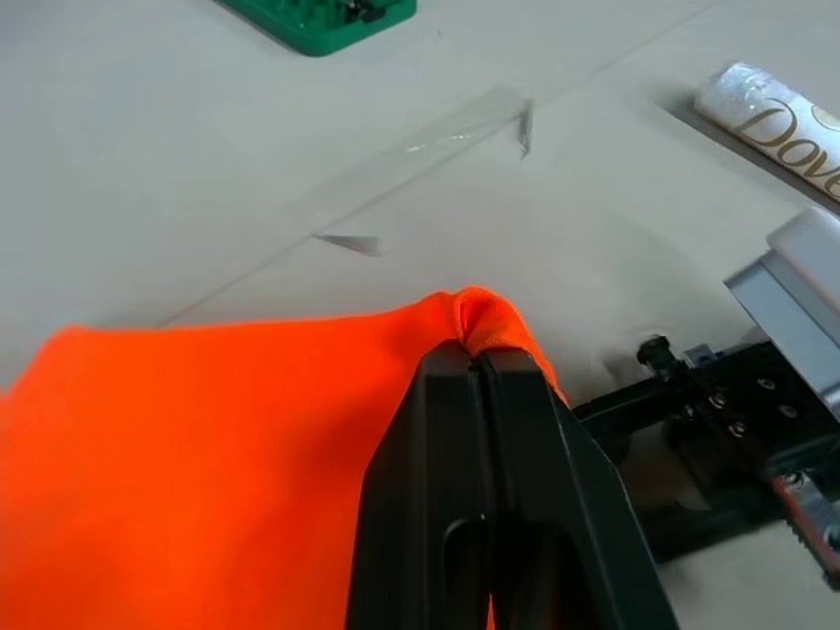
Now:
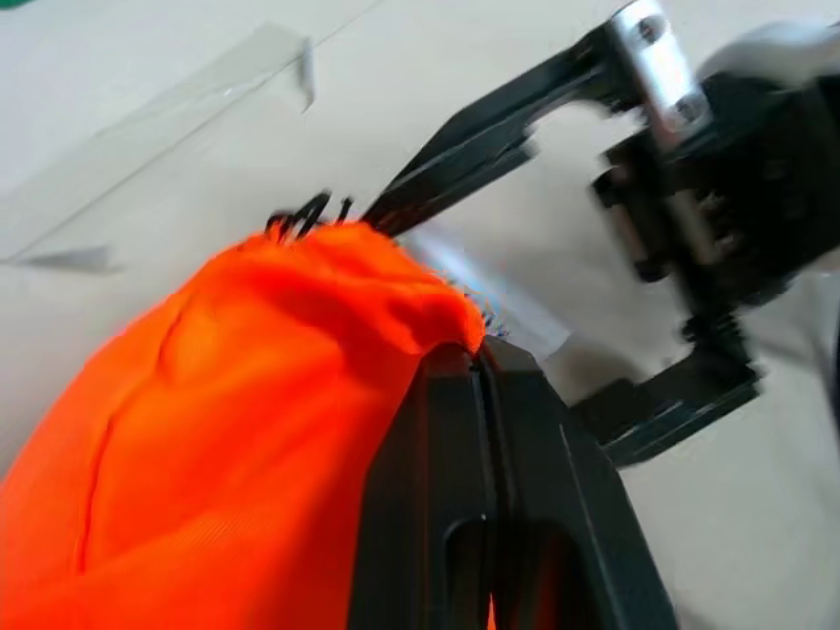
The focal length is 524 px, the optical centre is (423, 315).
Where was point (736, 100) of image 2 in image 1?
moved
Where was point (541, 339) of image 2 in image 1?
hidden
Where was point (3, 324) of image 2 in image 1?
[310, 276]
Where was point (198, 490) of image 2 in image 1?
hidden
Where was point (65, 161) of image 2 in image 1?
[352, 172]
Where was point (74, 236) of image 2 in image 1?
[355, 226]
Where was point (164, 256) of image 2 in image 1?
[411, 251]
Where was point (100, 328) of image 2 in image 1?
[367, 292]
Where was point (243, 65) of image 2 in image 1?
[479, 116]
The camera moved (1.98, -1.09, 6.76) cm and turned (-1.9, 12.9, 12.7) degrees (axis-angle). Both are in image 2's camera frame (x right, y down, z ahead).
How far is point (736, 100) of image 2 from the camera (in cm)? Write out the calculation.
Match in image 1: it moved, so can't triangulate
Estimated depth ~ 11.6 cm
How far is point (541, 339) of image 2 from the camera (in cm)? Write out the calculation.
Match in image 1: hidden, so can't triangulate
Estimated depth ~ 17.9 cm
